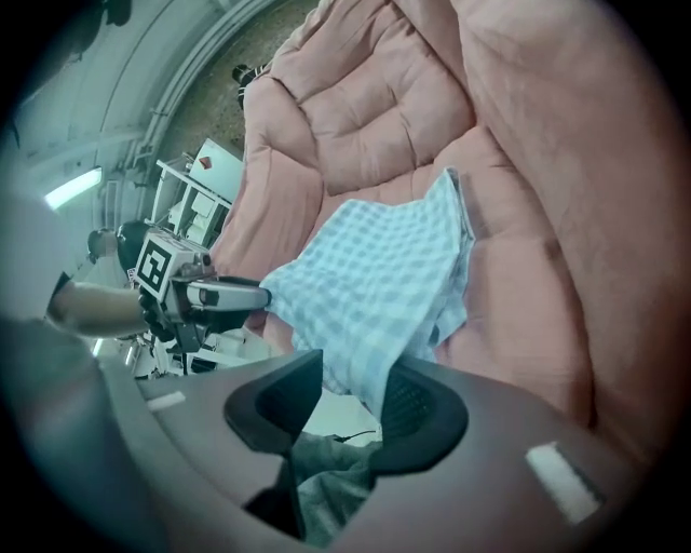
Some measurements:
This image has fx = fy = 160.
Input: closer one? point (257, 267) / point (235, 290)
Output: point (235, 290)
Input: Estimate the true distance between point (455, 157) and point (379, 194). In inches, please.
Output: 6.3
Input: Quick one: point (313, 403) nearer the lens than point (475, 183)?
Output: Yes.
